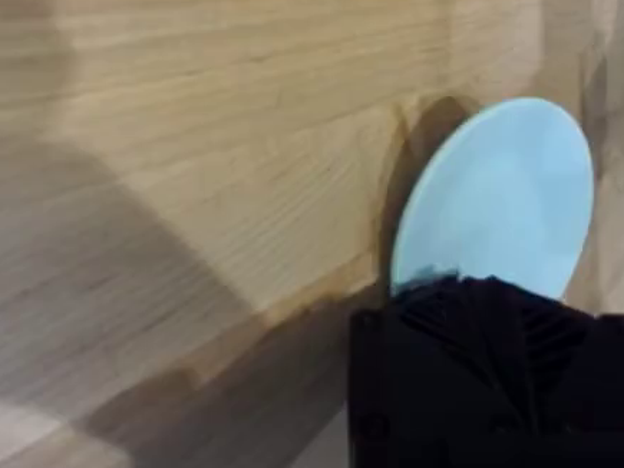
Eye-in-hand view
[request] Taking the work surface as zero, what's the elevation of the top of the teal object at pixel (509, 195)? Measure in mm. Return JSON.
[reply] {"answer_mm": 45}
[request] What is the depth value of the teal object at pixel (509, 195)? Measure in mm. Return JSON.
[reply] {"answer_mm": 188}
